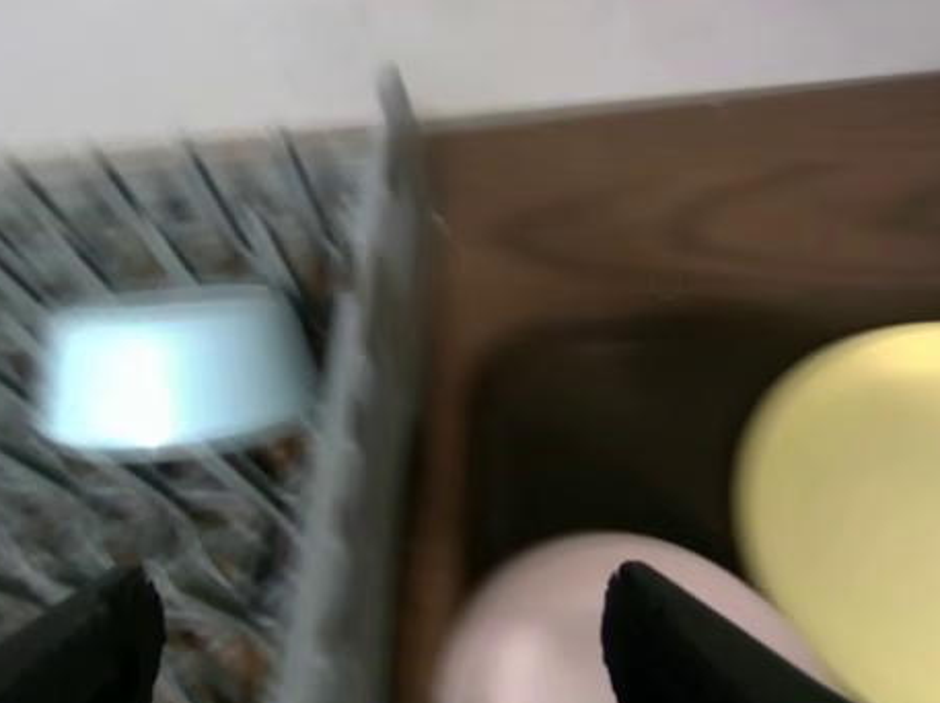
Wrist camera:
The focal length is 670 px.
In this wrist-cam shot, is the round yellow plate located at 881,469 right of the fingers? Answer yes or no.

yes

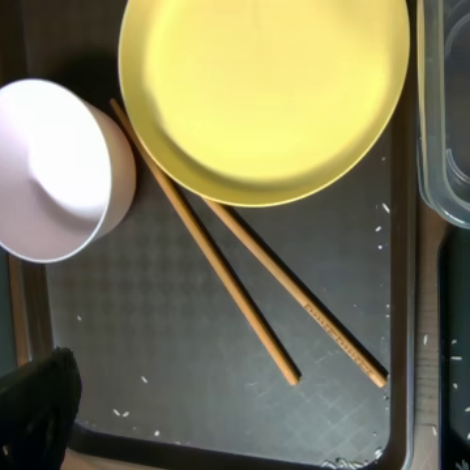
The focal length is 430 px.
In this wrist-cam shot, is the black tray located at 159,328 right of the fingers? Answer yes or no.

no

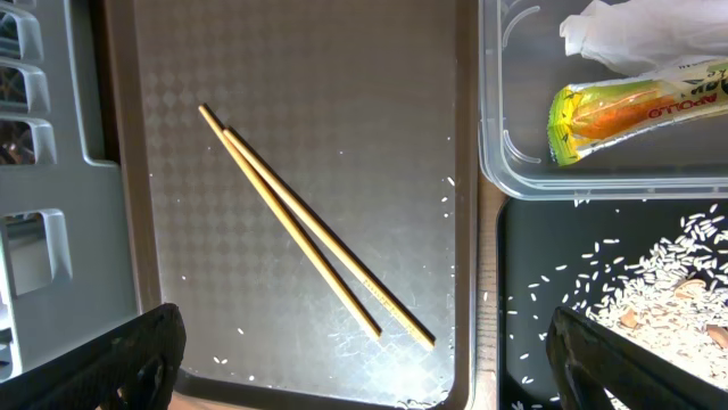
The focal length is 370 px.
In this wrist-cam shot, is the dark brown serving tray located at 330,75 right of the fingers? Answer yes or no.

no

